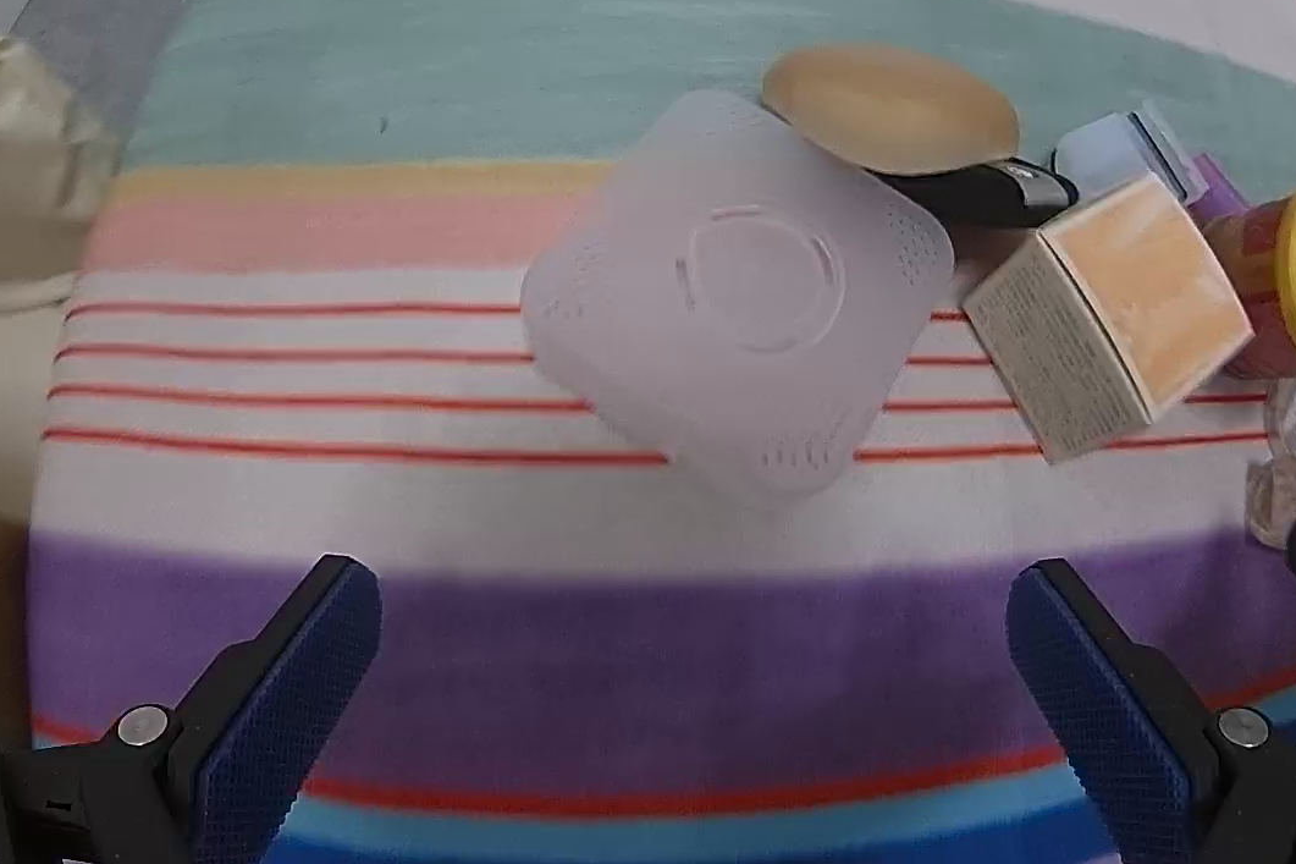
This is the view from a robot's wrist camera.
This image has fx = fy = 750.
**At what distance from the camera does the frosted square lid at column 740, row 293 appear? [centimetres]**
18.3 cm.

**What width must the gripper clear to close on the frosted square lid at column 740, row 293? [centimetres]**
8.8 cm.

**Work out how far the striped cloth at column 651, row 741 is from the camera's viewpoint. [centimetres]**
15.1 cm.

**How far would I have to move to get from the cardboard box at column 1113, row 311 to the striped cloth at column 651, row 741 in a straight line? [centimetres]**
13.9 cm.

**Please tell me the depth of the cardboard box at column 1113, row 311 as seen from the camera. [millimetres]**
147 mm.

